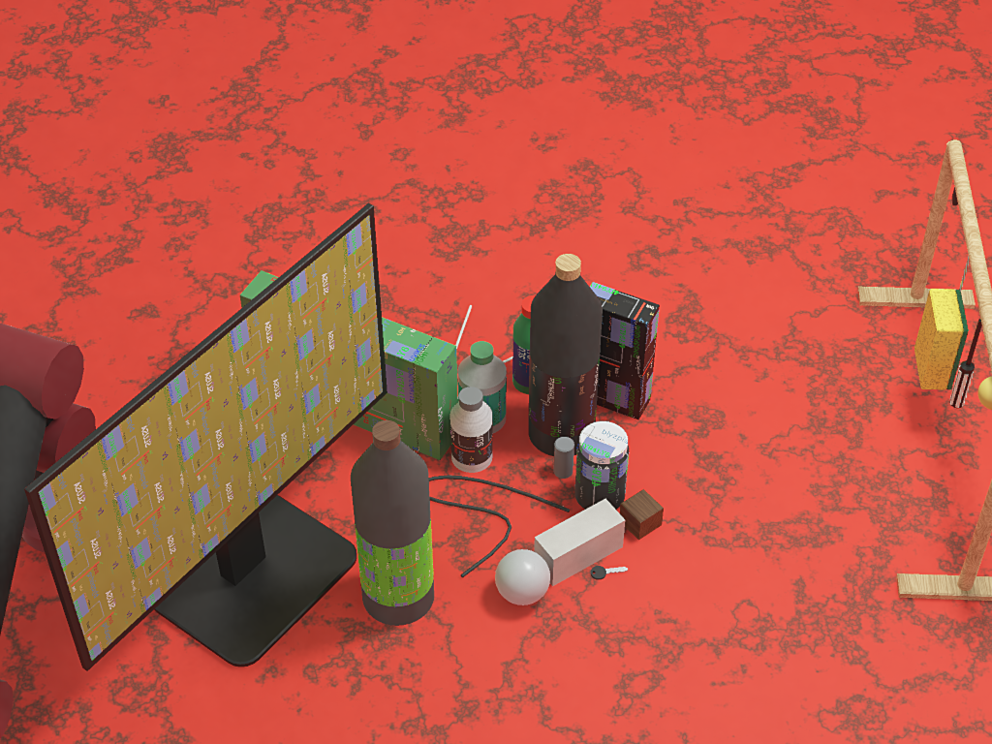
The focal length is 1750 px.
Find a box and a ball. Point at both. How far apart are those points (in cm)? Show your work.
Box: at (626, 351), depth ≈ 223.3 cm
Ball: at (522, 576), depth ≈ 207.3 cm
Offset across the image ≈ 30.2 cm
Depth offset = 223.3 - 207.3 = 16.0 cm
Total distance = √(offset across the image² + depth offset²) = √(30.2² + 16.0²) = 34.2 cm
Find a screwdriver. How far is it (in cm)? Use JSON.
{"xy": [965, 374], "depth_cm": 213.4}
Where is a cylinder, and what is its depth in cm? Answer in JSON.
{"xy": [564, 457], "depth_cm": 221.7}
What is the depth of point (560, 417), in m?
2.215
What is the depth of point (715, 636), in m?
2.087
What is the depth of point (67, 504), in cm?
174.5
